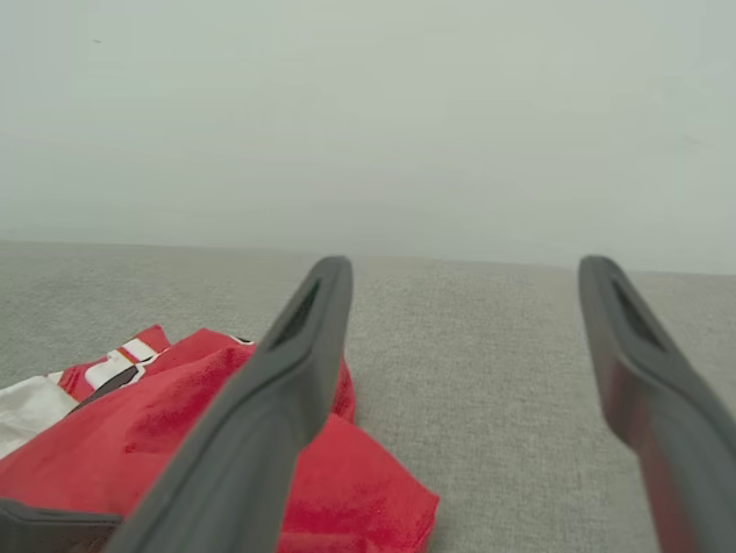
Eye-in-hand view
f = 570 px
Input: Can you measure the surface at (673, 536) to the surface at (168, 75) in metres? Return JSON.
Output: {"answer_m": 0.691}
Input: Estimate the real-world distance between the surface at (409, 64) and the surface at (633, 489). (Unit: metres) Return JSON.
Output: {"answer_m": 0.463}
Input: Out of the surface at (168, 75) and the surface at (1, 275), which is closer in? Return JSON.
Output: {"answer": "surface at (1, 275)"}
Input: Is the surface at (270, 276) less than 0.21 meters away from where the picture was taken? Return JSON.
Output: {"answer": false}
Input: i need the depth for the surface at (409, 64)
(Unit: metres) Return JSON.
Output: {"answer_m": 0.575}
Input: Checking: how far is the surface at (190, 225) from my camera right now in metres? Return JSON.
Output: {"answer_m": 0.738}
